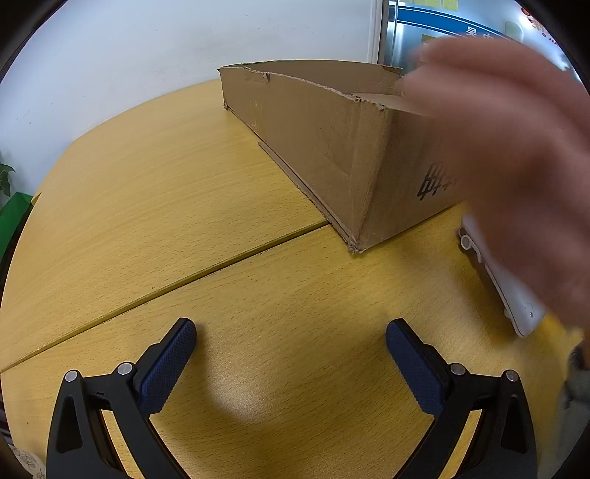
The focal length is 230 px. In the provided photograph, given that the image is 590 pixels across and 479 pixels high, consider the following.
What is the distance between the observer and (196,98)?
40.3cm

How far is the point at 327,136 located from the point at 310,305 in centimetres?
9.3

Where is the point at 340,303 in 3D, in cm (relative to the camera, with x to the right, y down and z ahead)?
(2.7, 2.7, 11.9)

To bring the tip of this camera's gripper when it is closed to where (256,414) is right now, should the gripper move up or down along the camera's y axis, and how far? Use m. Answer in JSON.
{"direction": "down", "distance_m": 0.039}

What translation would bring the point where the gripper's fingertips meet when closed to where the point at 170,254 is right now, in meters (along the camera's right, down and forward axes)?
(-0.081, -0.035, 0.006)

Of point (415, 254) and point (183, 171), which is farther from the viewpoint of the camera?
point (183, 171)

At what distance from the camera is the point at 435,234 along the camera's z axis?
149 mm

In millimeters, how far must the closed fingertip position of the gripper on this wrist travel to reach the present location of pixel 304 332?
22

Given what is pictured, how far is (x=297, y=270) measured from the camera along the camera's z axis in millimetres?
131

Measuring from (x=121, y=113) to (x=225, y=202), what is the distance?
71.5 cm

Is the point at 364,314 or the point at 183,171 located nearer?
the point at 364,314

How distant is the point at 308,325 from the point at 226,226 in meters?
0.086

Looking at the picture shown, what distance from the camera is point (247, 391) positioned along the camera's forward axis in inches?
3.60

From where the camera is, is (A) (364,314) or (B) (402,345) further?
(A) (364,314)

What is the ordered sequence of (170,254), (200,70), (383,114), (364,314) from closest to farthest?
(383,114), (364,314), (170,254), (200,70)

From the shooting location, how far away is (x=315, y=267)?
0.436 feet

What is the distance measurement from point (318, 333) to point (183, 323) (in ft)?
0.220

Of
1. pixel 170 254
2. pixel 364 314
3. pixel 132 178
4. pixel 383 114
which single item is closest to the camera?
pixel 383 114

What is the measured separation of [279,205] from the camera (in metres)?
0.164

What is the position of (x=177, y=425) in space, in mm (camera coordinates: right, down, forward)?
(-57, 85, 77)

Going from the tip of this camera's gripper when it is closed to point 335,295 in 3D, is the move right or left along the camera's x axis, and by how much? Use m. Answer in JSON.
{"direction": "right", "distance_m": 0.024}

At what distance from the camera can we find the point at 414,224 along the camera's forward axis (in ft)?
0.495

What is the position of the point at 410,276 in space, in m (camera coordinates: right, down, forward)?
(0.074, 0.014, 0.128)

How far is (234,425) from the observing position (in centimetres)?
8.1

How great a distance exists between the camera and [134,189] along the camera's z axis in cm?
18.3

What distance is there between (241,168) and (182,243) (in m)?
0.094

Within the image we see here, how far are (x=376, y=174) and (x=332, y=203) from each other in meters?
0.050
